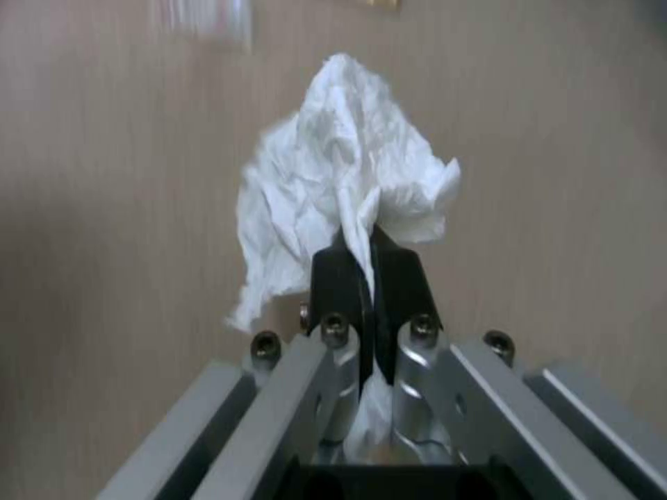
distance camera the crumpled tissue located at (340, 181)
Report lengths in centimetres. Roughly is fine. Return JSON.
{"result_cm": 14}
Point (101, 26) is how far from the crumpled tissue located at (340, 181) (centimetres)? Roughly is fine. Return JSON.
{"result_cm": 29}
What depth would a depth sensor at the camera report for point (562, 37) (centimetres)? Roughly is fine. Return JSON.
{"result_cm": 37}
Estimate the camera's range to point (397, 155). Report lengths in centimetres. Roughly is fine. Return JSON.
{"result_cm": 15}
Guess how far point (542, 28) is from the lens. Report lengths in centimetres. Roughly is fine. Return JSON.
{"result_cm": 38}
Is distance camera to point (322, 210) smaller than 10 cm? Return JSON.
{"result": false}
Between point (166, 35) and point (576, 46), which is nearer the lens? Return JSON.
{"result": "point (166, 35)"}
Estimate depth: point (101, 26). Report lengths in centimetres. Roughly is fine. Return JSON.
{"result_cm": 30}
